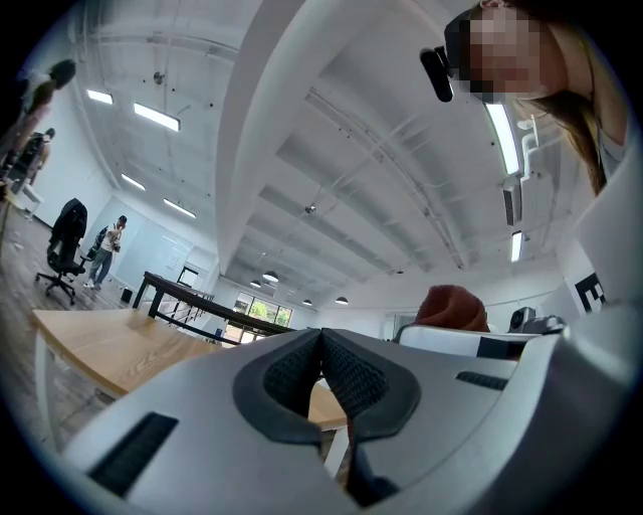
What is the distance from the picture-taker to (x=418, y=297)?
5024 millimetres

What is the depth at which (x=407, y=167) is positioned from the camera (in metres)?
2.148

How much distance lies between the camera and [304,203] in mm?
3816

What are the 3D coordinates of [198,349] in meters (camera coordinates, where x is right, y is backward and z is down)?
(-0.696, -0.653, 0.539)

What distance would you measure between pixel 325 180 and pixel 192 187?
446.3 centimetres

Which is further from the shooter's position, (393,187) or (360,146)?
(393,187)

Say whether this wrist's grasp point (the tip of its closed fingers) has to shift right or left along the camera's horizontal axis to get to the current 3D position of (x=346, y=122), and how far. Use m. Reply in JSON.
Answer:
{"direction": "right", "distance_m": 0.364}

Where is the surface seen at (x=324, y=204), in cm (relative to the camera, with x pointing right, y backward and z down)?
(9.5, -364.3, -125.2)

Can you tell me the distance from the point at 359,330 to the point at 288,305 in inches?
147.95

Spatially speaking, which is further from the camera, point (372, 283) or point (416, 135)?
point (372, 283)

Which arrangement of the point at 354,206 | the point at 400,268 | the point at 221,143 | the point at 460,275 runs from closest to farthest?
the point at 221,143 → the point at 354,206 → the point at 460,275 → the point at 400,268

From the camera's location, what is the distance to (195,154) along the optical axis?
2809 mm

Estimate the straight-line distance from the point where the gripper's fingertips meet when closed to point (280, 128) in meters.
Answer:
2.472

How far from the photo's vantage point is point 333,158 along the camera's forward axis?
98.93 inches

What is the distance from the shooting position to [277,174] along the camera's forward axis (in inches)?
124.43

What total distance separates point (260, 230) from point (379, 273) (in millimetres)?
5002

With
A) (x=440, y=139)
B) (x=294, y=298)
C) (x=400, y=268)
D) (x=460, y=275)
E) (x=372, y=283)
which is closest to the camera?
(x=440, y=139)

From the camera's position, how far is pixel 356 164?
251.1 cm

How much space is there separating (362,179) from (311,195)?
50.02 inches

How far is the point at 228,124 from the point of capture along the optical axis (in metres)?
0.871

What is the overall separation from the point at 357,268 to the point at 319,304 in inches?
139.74

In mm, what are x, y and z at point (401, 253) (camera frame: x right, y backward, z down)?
(2669, -4669, -50)

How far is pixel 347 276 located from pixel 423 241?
11.179 ft

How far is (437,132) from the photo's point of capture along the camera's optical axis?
1.482m

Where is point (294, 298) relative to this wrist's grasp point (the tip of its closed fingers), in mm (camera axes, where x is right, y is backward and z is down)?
(-1364, -7855, 2245)

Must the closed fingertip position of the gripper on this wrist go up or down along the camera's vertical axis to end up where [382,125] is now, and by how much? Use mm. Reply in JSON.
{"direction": "up", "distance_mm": 1896}

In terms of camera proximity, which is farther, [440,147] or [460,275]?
[460,275]
